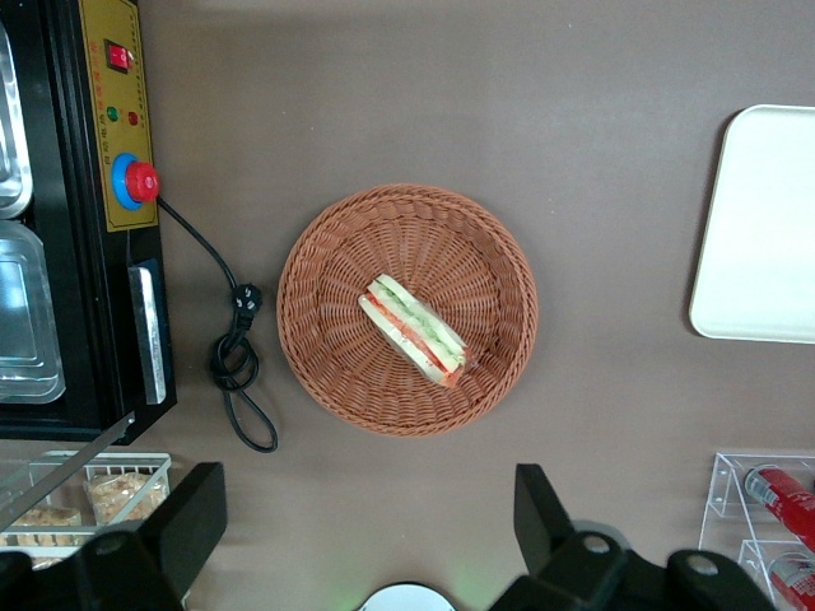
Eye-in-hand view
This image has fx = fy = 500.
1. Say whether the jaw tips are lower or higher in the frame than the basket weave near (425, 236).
Lower.
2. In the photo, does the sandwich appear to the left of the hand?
No.
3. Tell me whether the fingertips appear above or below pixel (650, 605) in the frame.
Above.
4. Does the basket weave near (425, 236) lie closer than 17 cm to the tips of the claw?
No.
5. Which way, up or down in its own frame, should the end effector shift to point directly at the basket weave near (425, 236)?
up
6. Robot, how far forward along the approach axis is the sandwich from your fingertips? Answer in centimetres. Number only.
35.4
